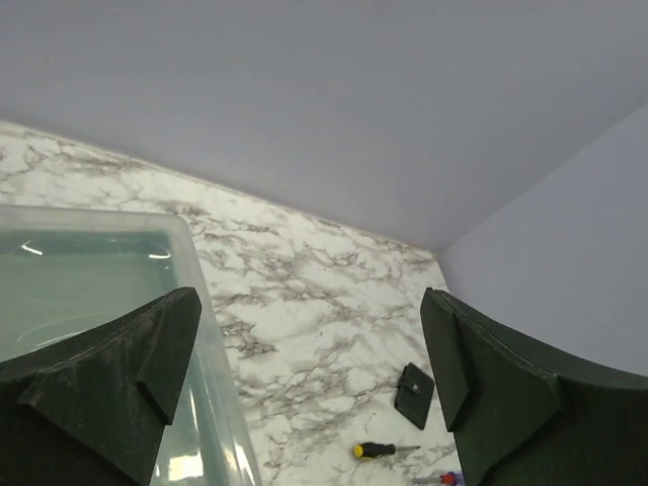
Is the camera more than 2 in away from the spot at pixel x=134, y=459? Yes.
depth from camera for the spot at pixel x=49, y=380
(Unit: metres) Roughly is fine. Depth: 0.07 m.
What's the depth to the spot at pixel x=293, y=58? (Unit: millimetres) It's 601 mm away.
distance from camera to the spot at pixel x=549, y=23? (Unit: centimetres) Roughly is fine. The camera is 63 cm from the spot at pixel x=549, y=23.
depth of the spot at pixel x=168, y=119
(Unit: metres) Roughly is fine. Depth: 0.65 m.
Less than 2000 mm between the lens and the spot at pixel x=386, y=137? Yes.
